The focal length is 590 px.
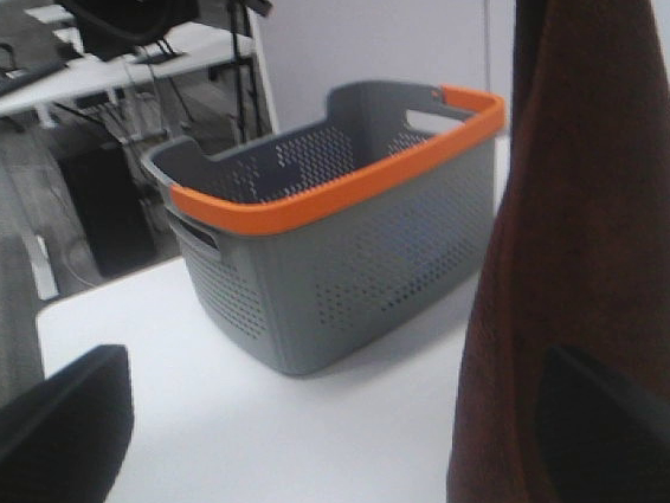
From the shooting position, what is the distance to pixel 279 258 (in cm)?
41.3

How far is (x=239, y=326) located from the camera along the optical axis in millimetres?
465

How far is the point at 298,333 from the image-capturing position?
1.459 feet

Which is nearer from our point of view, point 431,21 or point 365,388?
point 365,388

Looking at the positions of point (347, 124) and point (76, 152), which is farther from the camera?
point (76, 152)

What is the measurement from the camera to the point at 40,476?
87 mm

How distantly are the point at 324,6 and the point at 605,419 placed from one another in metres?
1.044

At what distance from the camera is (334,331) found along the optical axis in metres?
0.458

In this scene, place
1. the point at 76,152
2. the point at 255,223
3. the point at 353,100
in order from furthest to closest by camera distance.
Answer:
the point at 76,152 → the point at 353,100 → the point at 255,223

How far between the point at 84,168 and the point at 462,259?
5.085 ft

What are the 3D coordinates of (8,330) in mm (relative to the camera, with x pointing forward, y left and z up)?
(1795, 975, -236)

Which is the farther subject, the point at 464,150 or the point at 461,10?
the point at 461,10

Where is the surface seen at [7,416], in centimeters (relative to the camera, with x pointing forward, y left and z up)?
(8.8, 4.8, -2.4)

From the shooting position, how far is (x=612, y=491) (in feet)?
0.312

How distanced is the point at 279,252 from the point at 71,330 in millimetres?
254

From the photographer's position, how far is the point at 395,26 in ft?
2.985

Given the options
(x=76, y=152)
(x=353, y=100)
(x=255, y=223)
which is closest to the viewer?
(x=255, y=223)

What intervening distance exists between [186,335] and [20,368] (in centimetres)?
139.0

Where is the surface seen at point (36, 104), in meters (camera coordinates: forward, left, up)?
(1.714, 0.864, 0.425)

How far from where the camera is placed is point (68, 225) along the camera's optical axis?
223.5 cm

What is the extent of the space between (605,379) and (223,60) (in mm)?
1898

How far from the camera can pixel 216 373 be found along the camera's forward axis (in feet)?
1.579

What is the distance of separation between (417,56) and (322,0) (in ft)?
0.795
